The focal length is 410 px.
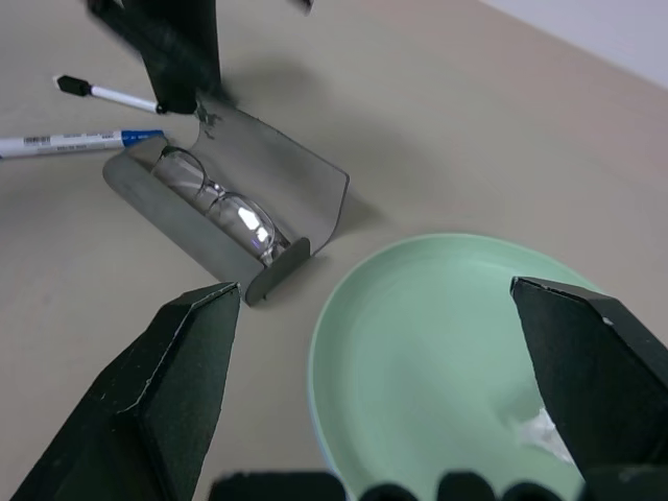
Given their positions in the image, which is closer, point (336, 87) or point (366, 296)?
point (366, 296)

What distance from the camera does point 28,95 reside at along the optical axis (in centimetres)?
35.1

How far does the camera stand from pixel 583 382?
75mm

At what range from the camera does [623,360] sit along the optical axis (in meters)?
0.066

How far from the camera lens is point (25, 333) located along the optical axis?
233 mm

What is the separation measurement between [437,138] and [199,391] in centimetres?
34.1

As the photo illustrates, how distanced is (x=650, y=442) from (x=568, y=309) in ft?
0.084

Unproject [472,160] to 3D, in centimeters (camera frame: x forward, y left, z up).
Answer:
(35.5, -12.4, 7.8)

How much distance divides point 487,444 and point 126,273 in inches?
9.07

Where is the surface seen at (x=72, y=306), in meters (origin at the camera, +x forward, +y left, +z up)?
(0.244, 0.153, -0.033)

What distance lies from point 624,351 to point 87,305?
0.861 ft

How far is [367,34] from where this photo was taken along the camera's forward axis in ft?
1.555

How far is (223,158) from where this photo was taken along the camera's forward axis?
0.296 metres

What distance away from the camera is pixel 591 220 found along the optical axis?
324 mm

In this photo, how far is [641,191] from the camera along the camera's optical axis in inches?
13.87

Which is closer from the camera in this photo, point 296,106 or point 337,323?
point 337,323

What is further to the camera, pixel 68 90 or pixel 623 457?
pixel 68 90

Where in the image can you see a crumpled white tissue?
[543, 429]
